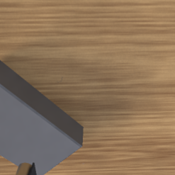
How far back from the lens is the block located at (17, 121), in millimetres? Estimated at 177 millimetres.
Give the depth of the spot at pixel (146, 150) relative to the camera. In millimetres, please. 216 millimetres, roughly.
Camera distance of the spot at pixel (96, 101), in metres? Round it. The camera is 0.20 metres from the spot at pixel (96, 101).
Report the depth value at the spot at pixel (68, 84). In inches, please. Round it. I'd say 7 inches.
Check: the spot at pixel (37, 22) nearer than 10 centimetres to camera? no
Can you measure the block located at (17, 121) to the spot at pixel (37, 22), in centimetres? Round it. It comes to 6 centimetres.
